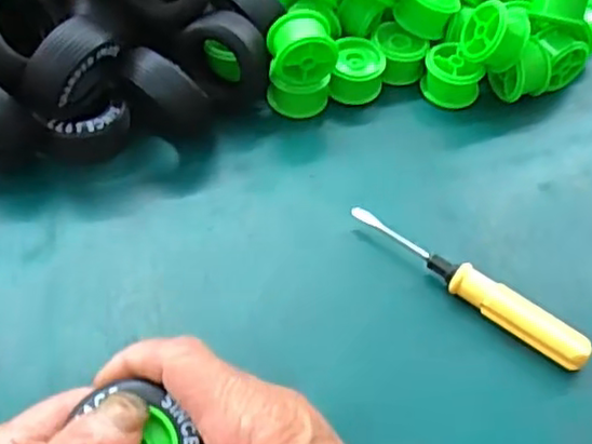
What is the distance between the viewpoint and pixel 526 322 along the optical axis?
12.61 inches

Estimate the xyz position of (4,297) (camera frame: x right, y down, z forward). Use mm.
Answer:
(-129, 34, 331)

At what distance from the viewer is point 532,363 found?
321 millimetres

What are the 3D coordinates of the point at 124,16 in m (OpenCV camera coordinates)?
(-0.086, -0.104, 0.378)

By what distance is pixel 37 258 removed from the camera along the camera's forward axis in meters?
0.345

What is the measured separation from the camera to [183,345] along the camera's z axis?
24.2 centimetres

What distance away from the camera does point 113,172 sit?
15.03 inches

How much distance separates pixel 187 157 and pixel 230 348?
11.4 centimetres

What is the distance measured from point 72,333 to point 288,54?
171mm

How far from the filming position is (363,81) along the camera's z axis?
0.409 meters

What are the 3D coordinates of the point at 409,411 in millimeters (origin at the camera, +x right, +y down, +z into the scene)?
(50, 82, 316)

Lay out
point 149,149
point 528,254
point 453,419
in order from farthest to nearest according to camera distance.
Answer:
point 149,149
point 528,254
point 453,419

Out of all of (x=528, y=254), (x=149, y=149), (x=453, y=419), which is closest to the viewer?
(x=453, y=419)

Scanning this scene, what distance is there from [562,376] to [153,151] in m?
0.231

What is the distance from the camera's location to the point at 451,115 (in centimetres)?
41.1

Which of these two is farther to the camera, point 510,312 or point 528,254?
point 528,254

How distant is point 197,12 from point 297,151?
0.290 ft

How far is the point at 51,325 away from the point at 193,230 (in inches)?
3.08

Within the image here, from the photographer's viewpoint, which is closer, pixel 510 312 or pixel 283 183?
pixel 510 312

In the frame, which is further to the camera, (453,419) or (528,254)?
(528,254)

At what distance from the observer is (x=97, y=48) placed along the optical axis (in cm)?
34.1

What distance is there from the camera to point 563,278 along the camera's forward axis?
13.81 inches

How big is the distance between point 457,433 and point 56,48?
0.806 feet
